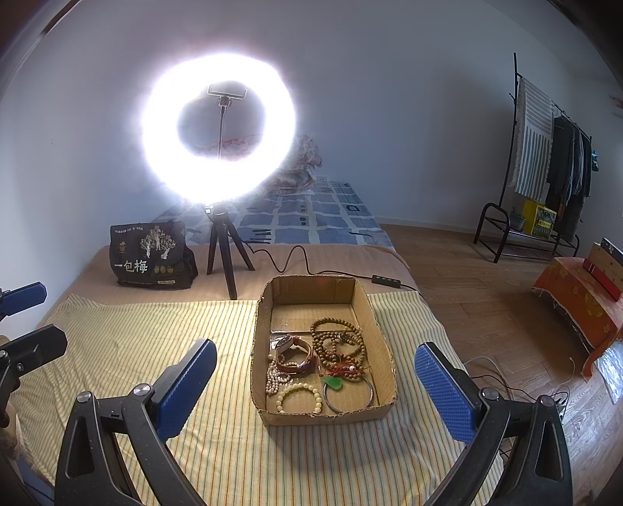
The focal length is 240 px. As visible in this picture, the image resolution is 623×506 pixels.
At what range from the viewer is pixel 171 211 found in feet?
3.319

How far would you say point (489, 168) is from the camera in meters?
1.496

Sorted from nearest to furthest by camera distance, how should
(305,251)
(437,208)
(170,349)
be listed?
(170,349)
(305,251)
(437,208)

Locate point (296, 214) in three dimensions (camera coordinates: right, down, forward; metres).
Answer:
(-0.067, -0.227, 0.957)

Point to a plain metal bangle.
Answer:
(349,395)

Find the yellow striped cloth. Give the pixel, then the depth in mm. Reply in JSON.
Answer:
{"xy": [156, 350], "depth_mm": 331}

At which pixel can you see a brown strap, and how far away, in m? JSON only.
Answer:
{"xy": [294, 352], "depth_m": 0.361}

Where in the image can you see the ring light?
[218, 136]

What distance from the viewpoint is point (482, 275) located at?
1.235 m

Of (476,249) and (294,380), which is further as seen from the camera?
(476,249)

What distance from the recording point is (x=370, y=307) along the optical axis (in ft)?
1.228

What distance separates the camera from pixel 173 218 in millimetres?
926

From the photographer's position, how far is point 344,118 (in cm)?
139.3

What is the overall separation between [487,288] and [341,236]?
99.2cm

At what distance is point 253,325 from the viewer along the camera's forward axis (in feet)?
1.342

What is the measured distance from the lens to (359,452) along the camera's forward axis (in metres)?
0.227

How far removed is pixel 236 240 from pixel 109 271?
428 mm

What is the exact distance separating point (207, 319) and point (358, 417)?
0.314 metres

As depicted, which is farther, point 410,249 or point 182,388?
point 410,249

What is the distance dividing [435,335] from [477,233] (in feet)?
5.471

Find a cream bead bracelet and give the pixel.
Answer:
[299, 397]

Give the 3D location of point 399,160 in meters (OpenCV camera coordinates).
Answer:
(0.632, -0.802, 1.547)
